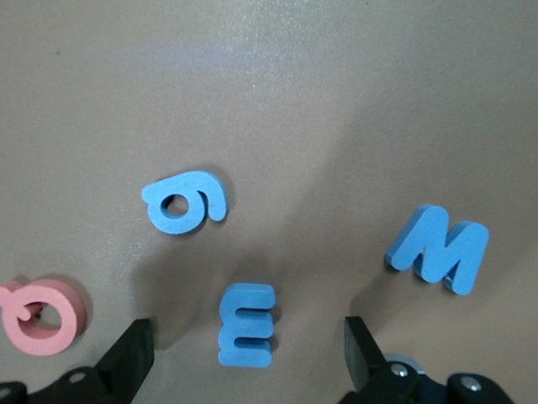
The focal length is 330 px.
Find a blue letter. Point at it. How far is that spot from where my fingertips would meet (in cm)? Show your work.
Where the fingertips would meet: at (249, 321), depth ≈ 16.4 cm
Blue letter: at (450, 256), depth ≈ 13.8 cm
Ahead = object depth − fingertip depth = 13.8 − 16.4 = -2.6 cm
Right of the fingertips ≈ 8.8 cm
Down from the fingertips ≈ -3.7 cm
Straight-line distance = √(ahead² + right² + down²) = √((-2.6)² + 8.8² + (-3.7)²) = 9.9 cm
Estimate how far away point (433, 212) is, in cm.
13.5
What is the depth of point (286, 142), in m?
0.138
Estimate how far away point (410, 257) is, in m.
0.138
